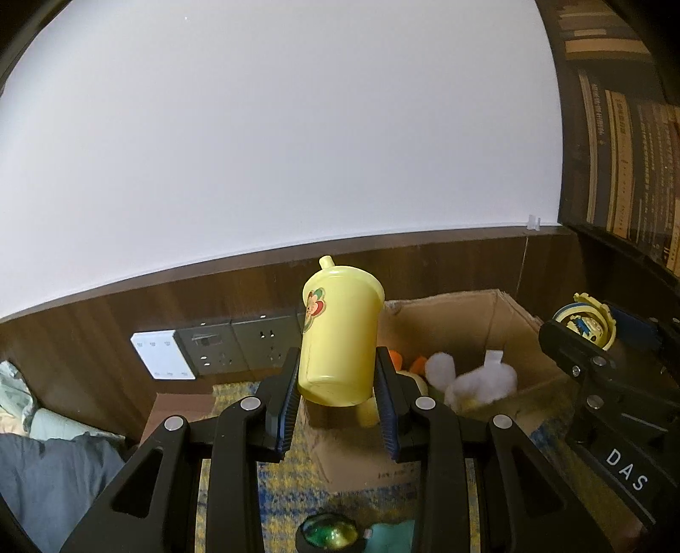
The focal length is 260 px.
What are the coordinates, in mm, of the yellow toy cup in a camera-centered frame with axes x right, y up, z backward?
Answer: (2, -5, -111)
